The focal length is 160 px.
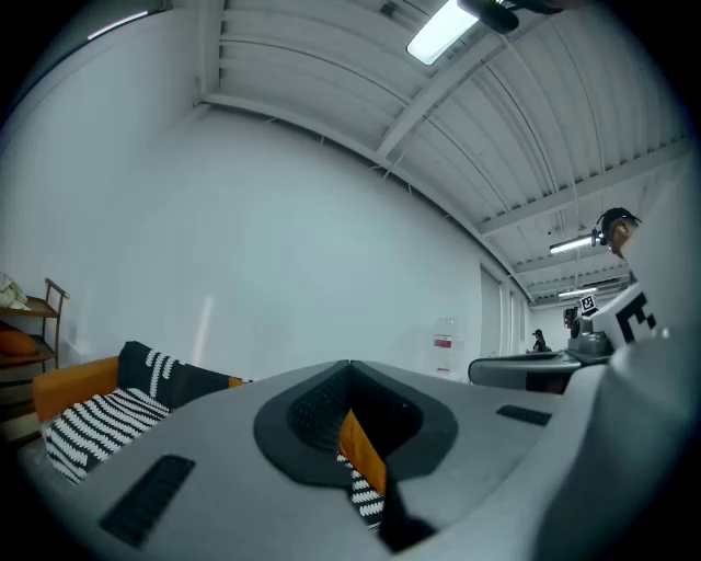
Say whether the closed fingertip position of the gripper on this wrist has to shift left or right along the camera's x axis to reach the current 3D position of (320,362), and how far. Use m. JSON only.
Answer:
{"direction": "left", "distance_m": 0.223}

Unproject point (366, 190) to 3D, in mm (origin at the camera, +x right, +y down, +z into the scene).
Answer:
(157, -962, 1613)

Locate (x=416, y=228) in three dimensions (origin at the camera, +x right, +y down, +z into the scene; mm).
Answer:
(785, -635, 1865)

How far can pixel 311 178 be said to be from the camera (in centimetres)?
133.5

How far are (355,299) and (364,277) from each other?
207 millimetres

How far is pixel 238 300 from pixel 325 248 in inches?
28.63

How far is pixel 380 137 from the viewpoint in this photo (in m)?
1.484

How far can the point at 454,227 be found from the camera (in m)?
2.381

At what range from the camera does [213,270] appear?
86.8 cm

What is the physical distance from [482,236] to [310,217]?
2.847m

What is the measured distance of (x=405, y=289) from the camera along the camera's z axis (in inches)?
62.12

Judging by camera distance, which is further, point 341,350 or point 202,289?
point 341,350

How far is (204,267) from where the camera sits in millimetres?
843

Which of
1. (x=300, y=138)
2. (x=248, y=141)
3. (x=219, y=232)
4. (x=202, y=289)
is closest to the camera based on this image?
(x=202, y=289)

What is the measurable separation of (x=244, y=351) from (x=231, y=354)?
0.085 meters

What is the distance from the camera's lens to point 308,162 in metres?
1.351

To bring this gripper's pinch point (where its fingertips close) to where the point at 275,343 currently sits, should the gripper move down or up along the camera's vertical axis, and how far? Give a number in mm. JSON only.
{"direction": "down", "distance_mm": 347}

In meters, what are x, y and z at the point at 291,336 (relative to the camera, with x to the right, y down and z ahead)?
(-0.392, 0.369, 1.024)

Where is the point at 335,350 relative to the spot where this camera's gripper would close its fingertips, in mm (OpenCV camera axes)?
(-122, 446, 1029)

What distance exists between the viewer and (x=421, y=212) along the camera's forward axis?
2002mm

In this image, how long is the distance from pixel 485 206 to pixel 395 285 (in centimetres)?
210.7

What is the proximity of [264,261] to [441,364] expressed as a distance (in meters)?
1.681

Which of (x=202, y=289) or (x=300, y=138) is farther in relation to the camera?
(x=300, y=138)

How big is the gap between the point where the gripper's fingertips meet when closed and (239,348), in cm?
108.5

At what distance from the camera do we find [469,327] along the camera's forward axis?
6.757 feet

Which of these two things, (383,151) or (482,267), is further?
(482,267)

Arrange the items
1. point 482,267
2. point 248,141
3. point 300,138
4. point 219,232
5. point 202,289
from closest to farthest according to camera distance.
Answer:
point 202,289
point 219,232
point 248,141
point 300,138
point 482,267
